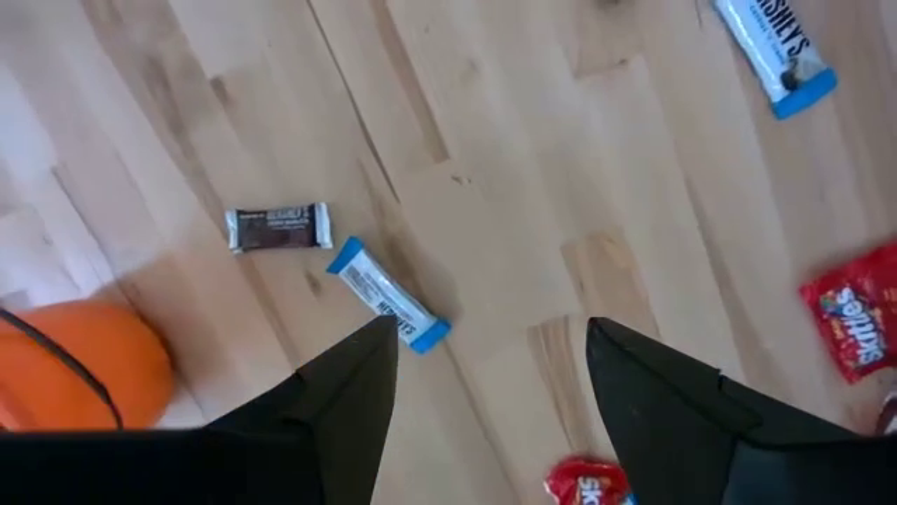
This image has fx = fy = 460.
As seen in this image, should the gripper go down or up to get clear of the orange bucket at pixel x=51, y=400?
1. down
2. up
2.
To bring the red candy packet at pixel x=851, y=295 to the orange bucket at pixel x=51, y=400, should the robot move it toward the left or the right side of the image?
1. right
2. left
2.
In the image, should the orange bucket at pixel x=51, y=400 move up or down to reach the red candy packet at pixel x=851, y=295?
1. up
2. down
1.
